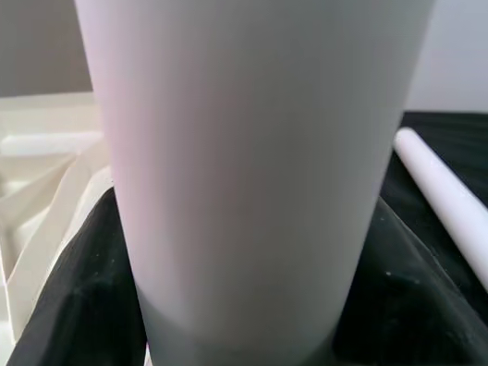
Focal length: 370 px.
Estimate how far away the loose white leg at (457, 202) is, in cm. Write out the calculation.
Actual size ≈ 2.8 cm
Edge pixels: (437, 215), (471, 193)
Size in pixels = √((471 − 437)² + (215 − 193)²) = 40 px
Distance from the camera = focal length × actual size ÷ size in pixels = 370 × 2.8 ÷ 40 = 25.9 cm
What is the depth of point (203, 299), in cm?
5.5
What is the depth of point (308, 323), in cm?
5.7
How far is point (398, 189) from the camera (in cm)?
29.6
